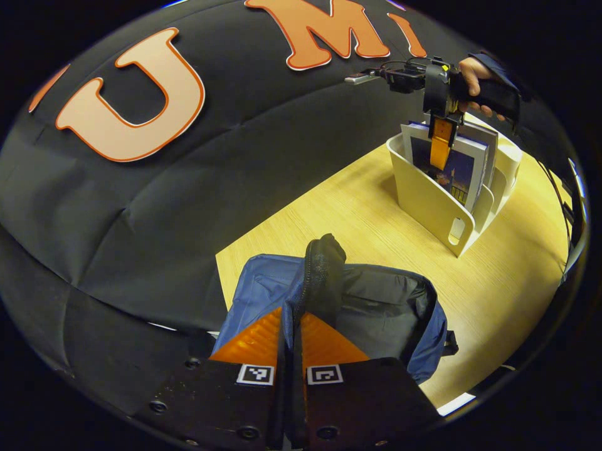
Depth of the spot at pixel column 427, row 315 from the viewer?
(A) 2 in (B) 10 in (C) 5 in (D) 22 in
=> B
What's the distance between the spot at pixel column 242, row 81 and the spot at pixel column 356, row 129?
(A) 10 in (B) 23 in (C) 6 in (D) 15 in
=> D
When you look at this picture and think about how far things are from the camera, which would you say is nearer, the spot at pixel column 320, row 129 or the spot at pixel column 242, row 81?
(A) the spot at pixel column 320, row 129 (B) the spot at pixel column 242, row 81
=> B
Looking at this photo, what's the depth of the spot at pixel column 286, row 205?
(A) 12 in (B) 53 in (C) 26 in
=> C
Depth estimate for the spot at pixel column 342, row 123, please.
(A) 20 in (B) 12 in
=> A
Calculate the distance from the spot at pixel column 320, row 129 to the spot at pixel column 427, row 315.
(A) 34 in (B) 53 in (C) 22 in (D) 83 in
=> C
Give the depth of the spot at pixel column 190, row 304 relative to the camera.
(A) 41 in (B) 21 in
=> B
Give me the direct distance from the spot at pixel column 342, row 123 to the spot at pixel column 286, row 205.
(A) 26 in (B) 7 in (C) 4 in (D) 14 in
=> D
